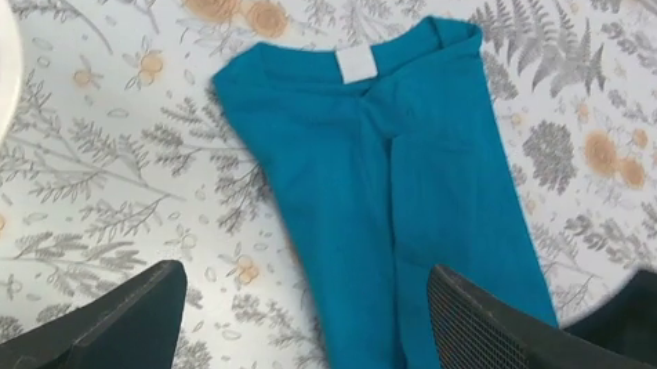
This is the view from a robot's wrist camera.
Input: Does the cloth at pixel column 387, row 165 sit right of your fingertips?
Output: Yes.
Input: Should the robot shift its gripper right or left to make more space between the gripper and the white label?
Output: Left.
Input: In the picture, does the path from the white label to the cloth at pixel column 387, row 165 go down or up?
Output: Down.
